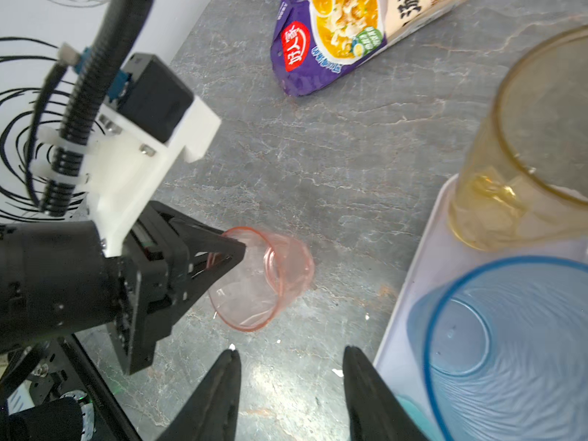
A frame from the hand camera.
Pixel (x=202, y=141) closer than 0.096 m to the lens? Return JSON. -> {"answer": false}
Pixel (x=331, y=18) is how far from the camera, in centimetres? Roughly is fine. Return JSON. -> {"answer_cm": 32}
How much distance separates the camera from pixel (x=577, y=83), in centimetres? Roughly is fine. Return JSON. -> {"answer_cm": 12}
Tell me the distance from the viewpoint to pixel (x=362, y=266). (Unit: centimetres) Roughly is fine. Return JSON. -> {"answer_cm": 25}
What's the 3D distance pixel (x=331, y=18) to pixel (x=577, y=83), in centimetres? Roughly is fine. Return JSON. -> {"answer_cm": 29}
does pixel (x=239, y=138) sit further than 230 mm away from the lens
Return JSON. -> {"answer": true}
